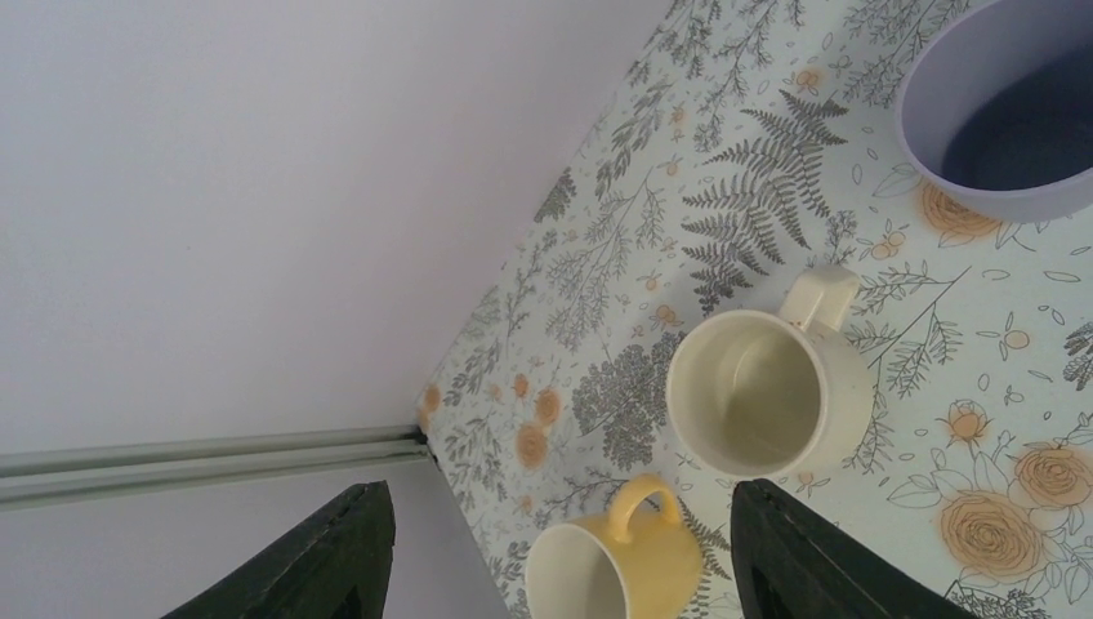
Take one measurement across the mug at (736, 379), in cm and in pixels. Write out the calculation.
True span ≈ 10.4 cm
Edge pixels: (666, 389), (863, 363)
Span in pixels = √((863 − 666)² + (389 − 363)²) = 199 px
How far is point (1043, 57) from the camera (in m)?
0.23
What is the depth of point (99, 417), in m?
0.44
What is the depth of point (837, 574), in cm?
6.0
